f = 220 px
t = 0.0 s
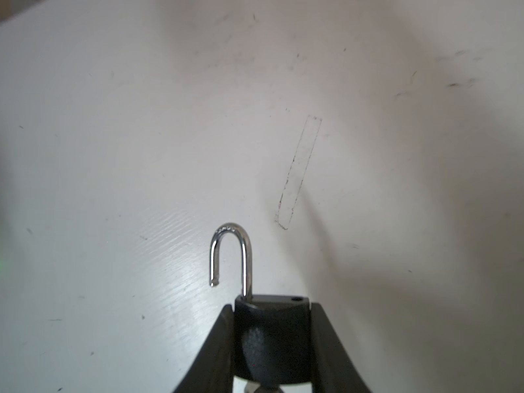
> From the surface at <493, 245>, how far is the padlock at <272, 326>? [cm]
16.4
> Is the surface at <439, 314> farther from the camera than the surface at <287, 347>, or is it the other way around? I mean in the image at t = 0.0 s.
surface at <439, 314>
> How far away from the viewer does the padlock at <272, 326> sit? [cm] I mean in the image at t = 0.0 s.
8.6
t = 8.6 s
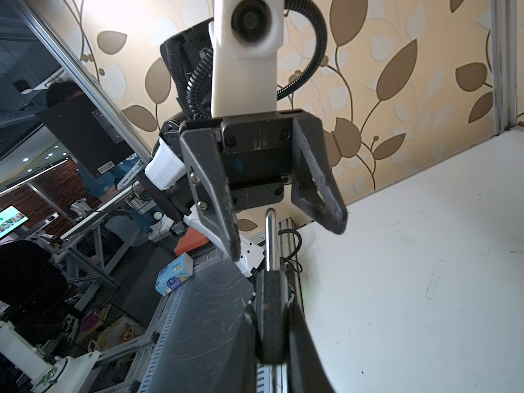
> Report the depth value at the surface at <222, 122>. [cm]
16.0
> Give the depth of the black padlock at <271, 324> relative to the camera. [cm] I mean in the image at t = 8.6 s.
8.0
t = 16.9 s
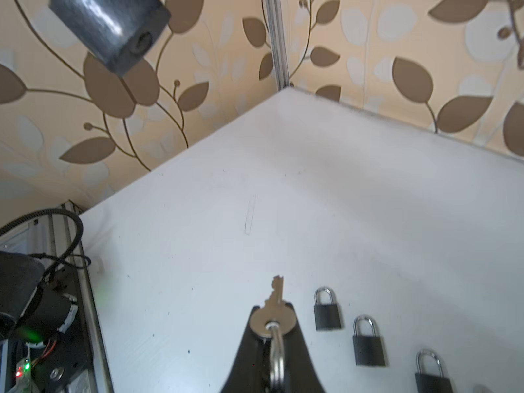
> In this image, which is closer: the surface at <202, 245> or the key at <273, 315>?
key at <273, 315>
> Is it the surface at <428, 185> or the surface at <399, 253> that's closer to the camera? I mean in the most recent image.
surface at <399, 253>
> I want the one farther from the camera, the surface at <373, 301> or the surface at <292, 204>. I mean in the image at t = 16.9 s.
surface at <292, 204>
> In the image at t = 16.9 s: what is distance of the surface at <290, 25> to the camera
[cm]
66.0
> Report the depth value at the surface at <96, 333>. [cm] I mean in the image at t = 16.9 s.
35.4
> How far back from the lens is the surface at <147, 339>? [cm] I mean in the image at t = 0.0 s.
16.8
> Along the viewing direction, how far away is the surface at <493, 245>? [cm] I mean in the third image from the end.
14.2
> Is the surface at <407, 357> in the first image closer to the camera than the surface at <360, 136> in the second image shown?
yes
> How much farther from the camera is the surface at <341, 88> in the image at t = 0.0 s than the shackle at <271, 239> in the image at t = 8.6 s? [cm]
8.3
